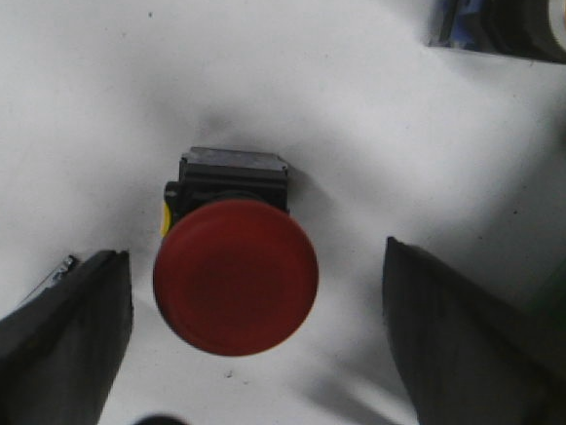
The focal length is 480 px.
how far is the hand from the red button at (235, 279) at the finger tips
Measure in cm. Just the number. 1.3
